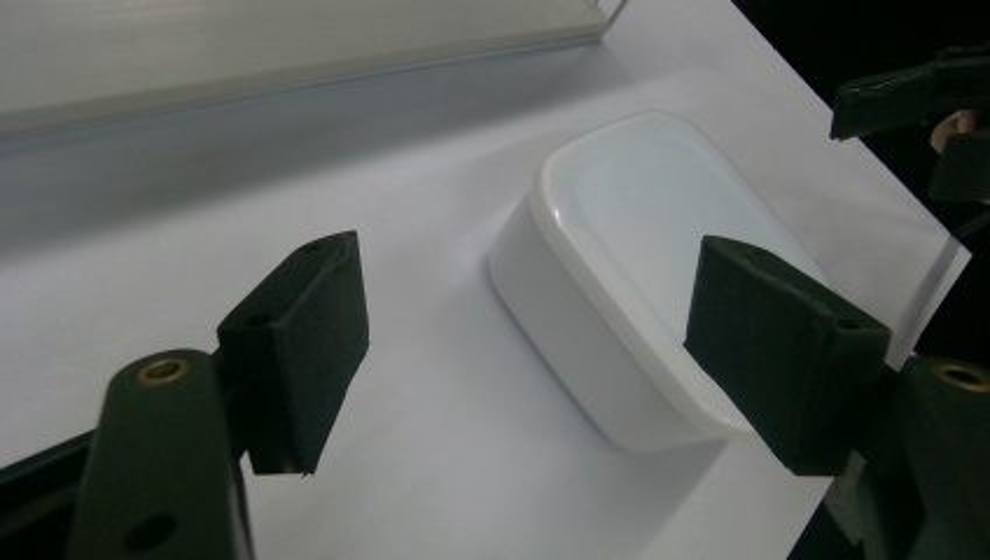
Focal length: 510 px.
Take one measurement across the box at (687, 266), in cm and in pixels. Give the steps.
Actual size ≈ 12.1 cm
Opposite edges: (556, 374), (765, 202)
Size in the image = √((765 − 556)² + (374 − 202)²) = 271 px
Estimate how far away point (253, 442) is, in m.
0.077
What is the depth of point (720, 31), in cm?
45.6
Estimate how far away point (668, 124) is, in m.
0.222
